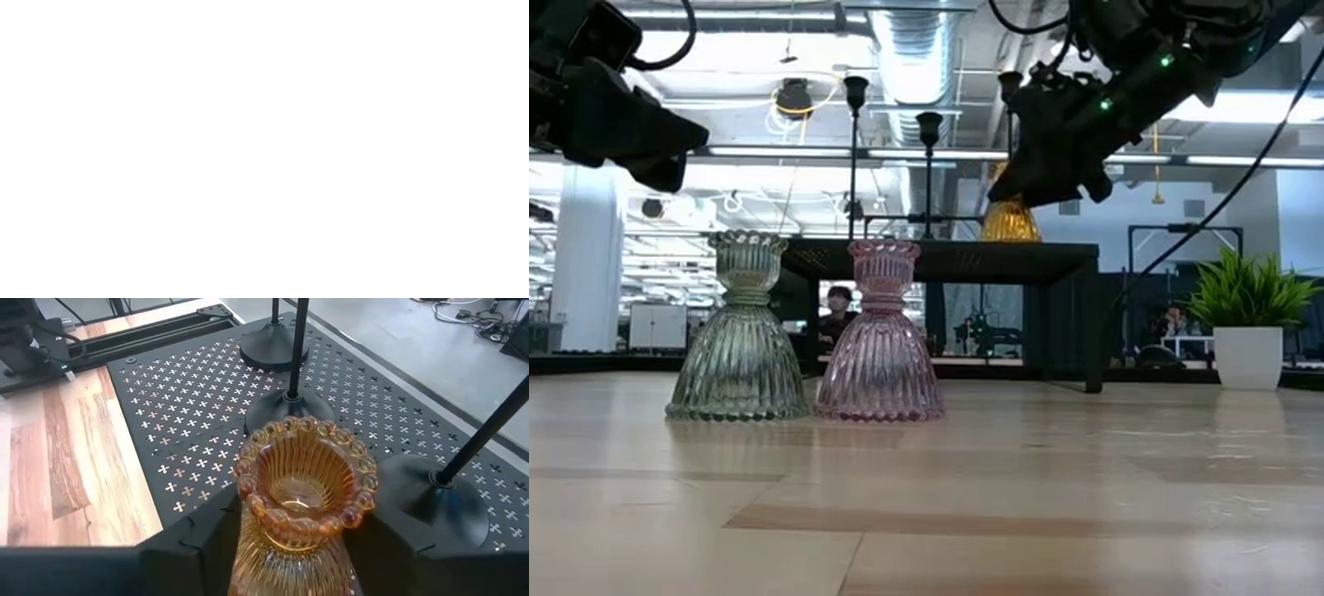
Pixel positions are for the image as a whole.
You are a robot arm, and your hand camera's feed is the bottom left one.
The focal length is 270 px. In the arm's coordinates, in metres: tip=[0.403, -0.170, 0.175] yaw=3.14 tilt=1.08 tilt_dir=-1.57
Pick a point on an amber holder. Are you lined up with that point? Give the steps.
Amber holder: pixel (302, 475)
Where the gripper would land if lowered vertically: (291, 494)
Error right in the image ≈ 0.002 m
Error up in the image ≈ -0.004 m
Image right, in the arm's axes = (cos(yaw), sin(yaw)) = (cos(3.14), sin(3.14)) = (-1.000, 0.002)
Image up, in the arm's axes = (-sin(yaw), cos(yaw)) = (-0.002, -1.000)
Move = error right · image right + error up · image up = 0.002 · (-1.000, 0.002) + (-0.004) · (-0.002, -1.000) = (-0.002, 0.004) m
Target = tip + move = (0.403, -0.170) + (-0.002, 0.004) = (0.401, -0.166) m
Distance to move = √((-0.002)² + 0.004²) = 0.004 m
Lined up (within 0.02 m)? 0.004 < 0.02, so yes
